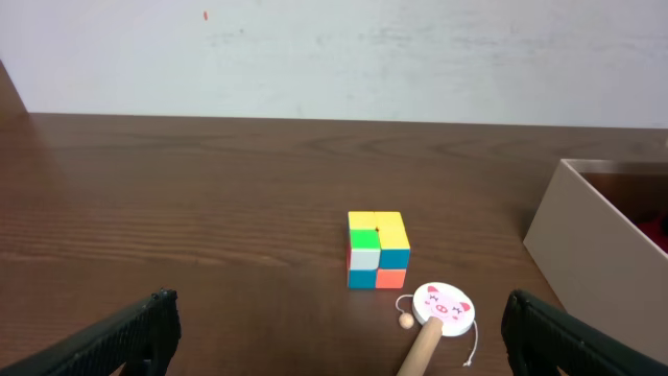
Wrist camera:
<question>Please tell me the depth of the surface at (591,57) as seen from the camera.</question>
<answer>About 0.554 metres from the camera.</answer>
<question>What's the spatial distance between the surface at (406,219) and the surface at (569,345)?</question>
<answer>Roughly 0.320 metres.</answer>
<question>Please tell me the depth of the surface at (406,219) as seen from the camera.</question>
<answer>Around 0.390 metres.</answer>
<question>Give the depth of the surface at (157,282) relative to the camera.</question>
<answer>The surface at (157,282) sits about 0.305 metres away.</answer>
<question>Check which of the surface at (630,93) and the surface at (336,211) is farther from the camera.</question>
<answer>It would be the surface at (630,93).</answer>
